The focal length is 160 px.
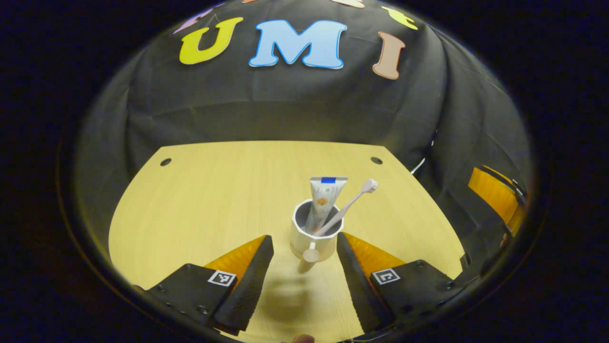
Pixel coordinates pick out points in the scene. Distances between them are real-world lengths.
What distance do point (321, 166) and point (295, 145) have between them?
17.5cm

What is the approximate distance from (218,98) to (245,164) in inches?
13.63

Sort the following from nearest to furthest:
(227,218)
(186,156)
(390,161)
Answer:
1. (227,218)
2. (186,156)
3. (390,161)

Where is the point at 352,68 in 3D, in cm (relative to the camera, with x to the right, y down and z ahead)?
(19.2, -48.4, 44.1)

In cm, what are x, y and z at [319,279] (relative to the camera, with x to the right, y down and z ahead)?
(3.1, 23.8, 24.0)

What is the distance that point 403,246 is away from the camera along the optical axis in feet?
1.00

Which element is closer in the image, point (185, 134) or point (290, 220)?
point (290, 220)

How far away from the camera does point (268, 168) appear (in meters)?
0.49

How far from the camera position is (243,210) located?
348 mm

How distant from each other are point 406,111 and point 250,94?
67.9 cm

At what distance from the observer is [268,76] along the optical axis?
0.44m

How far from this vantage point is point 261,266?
100 millimetres

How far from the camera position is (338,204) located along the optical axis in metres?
0.41

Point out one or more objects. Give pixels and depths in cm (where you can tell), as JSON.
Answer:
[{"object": "toothbrush", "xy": [349, 205]}, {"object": "cup", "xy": [316, 236]}, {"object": "toothpaste", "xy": [323, 202]}, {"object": "desk", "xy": [200, 200], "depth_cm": 33.9}]

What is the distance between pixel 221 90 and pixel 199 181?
0.41 m

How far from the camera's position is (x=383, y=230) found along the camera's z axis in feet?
1.15

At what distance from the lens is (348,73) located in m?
0.46

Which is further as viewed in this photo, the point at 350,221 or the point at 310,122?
the point at 310,122
